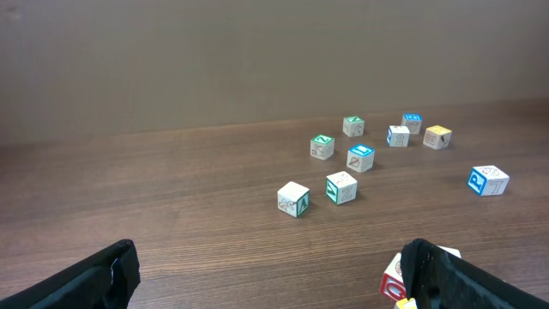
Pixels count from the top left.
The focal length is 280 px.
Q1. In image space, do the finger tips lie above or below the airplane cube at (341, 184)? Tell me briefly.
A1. The finger tips appear below the airplane cube at (341, 184) in the image.

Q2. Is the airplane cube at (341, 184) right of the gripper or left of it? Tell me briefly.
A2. Right, no doubt.

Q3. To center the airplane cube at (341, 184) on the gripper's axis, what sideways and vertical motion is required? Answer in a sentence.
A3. Go 85 millimetres right and 119 millimetres down.

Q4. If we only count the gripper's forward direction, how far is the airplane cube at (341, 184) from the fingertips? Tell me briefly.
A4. Around 235 millimetres forward.

